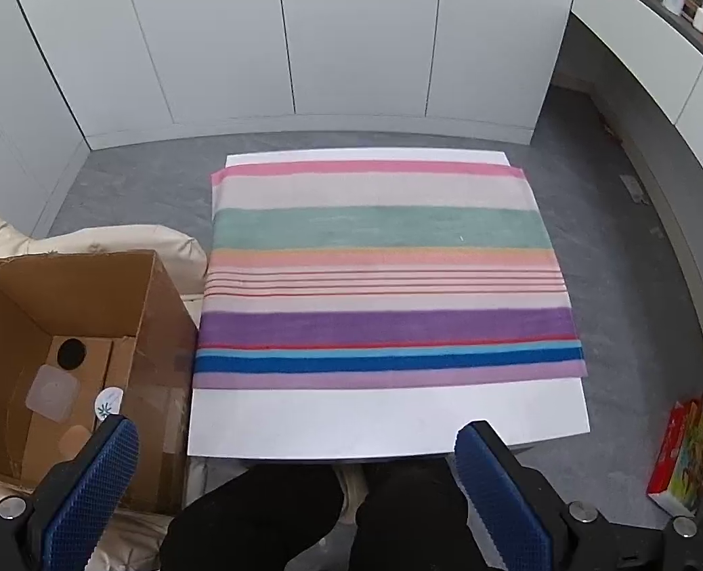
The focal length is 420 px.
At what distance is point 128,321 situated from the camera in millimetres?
540

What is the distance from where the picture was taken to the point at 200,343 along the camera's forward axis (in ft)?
1.78

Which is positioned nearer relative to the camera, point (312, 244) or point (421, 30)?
point (312, 244)

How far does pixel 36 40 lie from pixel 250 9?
0.80m

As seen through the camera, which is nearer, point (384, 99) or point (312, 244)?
point (312, 244)

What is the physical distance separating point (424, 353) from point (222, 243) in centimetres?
34.7

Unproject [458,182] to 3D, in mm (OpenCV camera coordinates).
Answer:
(194, -184, 720)

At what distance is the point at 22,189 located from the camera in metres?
1.06

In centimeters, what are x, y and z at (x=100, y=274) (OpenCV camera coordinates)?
(-30.4, -1.7, 44.4)

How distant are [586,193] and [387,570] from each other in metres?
1.48

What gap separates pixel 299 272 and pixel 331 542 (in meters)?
0.61

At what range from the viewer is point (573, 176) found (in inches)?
55.79

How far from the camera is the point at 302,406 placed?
19.98 inches

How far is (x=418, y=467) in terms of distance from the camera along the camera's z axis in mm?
464

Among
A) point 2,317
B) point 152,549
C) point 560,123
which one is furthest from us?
point 560,123

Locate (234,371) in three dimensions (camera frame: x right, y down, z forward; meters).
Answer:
(-0.152, 0.113, 0.526)

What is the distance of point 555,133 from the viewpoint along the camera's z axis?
1.55 metres

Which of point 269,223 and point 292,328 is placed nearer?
point 292,328

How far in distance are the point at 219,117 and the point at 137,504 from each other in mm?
1396

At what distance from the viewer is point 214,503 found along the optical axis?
1.358 ft

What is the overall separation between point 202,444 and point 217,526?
0.405 feet

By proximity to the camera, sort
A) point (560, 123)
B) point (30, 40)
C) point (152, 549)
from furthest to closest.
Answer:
point (560, 123) > point (30, 40) > point (152, 549)

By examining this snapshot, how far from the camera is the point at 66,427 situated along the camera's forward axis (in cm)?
49.4
